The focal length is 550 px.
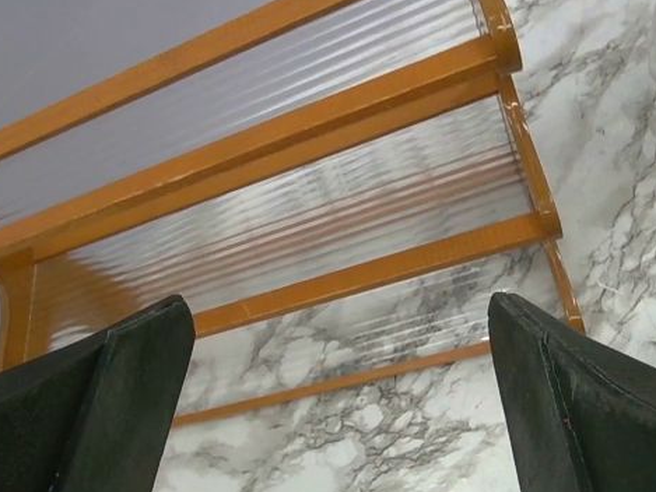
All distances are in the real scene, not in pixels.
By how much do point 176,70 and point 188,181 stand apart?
74 mm

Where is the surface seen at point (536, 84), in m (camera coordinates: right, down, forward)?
(0.222, -0.172, 0.566)

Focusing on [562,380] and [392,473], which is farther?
[392,473]

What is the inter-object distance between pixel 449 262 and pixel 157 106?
0.224m

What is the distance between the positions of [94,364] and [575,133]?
0.534m

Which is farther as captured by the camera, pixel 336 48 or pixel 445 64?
pixel 336 48

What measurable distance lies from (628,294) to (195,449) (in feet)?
1.498

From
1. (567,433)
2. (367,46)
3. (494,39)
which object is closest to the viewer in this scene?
(567,433)

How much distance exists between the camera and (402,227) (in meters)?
0.575

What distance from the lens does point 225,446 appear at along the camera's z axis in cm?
57.7

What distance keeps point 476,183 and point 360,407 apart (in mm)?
252

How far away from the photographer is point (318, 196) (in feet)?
2.091

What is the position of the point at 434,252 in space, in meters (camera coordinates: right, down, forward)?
(0.075, 0.004, 0.382)

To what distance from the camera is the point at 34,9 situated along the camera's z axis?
1.632 feet

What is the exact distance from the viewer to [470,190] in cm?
55.5

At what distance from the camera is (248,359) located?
1.973 feet

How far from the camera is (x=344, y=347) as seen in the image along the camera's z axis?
0.557 metres

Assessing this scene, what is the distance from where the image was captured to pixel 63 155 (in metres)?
0.408

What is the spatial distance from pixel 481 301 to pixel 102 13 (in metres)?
0.453

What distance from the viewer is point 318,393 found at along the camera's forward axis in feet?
1.809

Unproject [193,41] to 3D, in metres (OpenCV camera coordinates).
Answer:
(-0.086, -0.132, 0.356)

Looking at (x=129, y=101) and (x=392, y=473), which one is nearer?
(x=129, y=101)

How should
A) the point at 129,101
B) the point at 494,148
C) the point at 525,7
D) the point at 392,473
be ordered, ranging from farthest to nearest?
the point at 525,7, the point at 494,148, the point at 392,473, the point at 129,101
